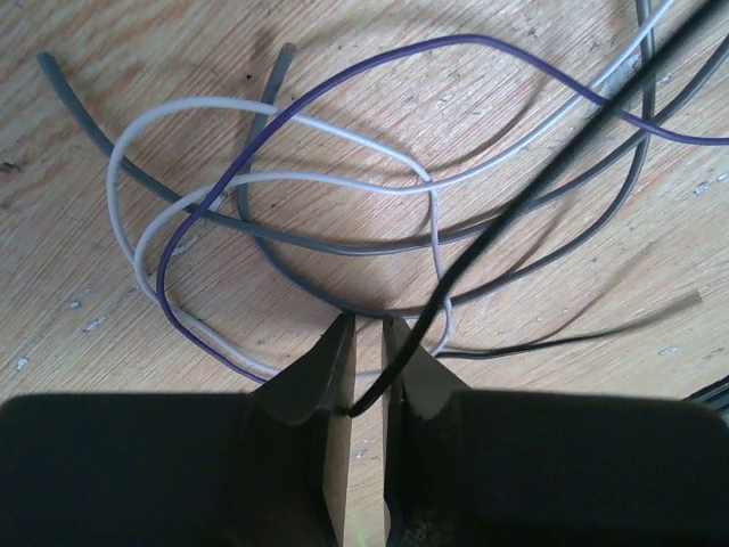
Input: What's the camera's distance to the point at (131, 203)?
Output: 105 mm.
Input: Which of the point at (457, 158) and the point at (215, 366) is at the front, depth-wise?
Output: The point at (457, 158).
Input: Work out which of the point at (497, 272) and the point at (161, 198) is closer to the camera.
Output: The point at (161, 198).
